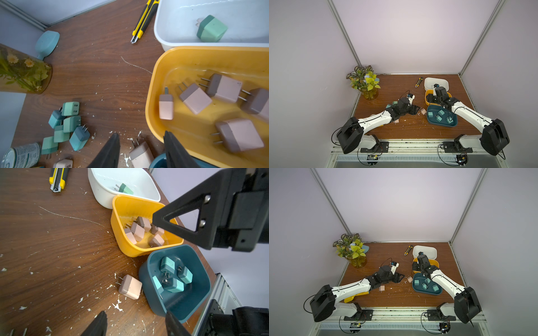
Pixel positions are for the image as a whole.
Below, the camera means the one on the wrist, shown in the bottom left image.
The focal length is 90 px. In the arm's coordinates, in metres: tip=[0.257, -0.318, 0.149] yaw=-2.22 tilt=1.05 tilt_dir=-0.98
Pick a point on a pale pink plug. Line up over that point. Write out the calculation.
Pale pink plug: at (130, 287)
Going straight down, the gripper lands at: (104, 313)
Offset right in the image ≈ 0.045 m
Offset up in the image ≈ 0.049 m
Image right, in the arm's axes = (cos(yaw), sin(yaw)) = (cos(-2.22), sin(-2.22)) = (-0.605, -0.797)
Image up, in the arm's axes = (-sin(yaw), cos(yaw)) = (0.797, -0.605)
Move = offset right × image right + offset up × image up = 0.045 × (-0.605, -0.797) + 0.049 × (0.797, -0.605) = (0.012, -0.066) m
Target = tip + move = (0.257, -0.318) + (0.012, -0.066) = (0.269, -0.384) m
Length of the move = √(0.012² + (-0.066)²) = 0.067 m
Lined up before the move (within 0.02 m)? 0.067 ≥ 0.02, so no
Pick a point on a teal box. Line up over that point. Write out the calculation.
Teal box: at (148, 284)
Going straight down, the gripper lands at: (104, 313)
Offset right in the image ≈ 0.079 m
Offset up in the image ≈ 0.054 m
Image right, in the arm's axes = (cos(yaw), sin(yaw)) = (cos(-2.22), sin(-2.22)) = (-0.605, -0.797)
Image up, in the arm's axes = (-sin(yaw), cos(yaw)) = (0.797, -0.605)
Move = offset right × image right + offset up × image up = 0.079 × (-0.605, -0.797) + 0.054 × (0.797, -0.605) = (-0.005, -0.096) m
Target = tip + move = (0.257, -0.318) + (-0.005, -0.096) = (0.252, -0.414) m
Length of the move = √((-0.005)² + (-0.096)²) = 0.096 m
Lined up before the move (within 0.02 m)? 0.096 ≥ 0.02, so no
